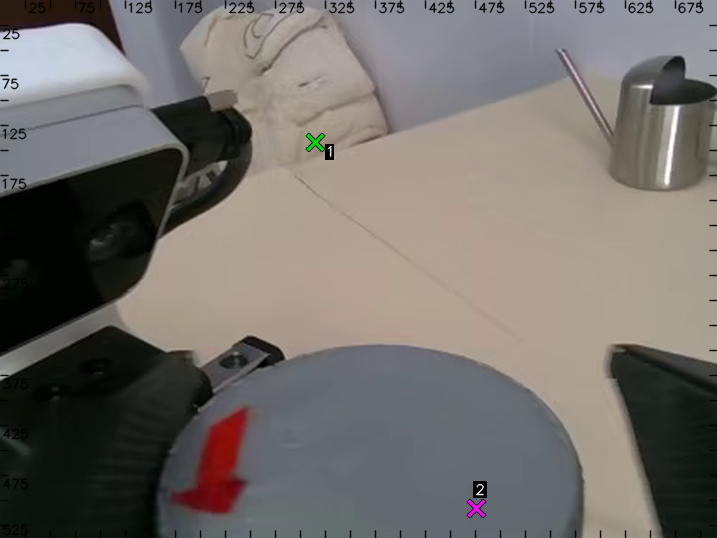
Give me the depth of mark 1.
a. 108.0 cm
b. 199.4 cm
a
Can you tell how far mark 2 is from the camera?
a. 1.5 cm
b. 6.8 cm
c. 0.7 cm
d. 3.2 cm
b
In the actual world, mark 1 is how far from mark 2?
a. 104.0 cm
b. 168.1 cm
a
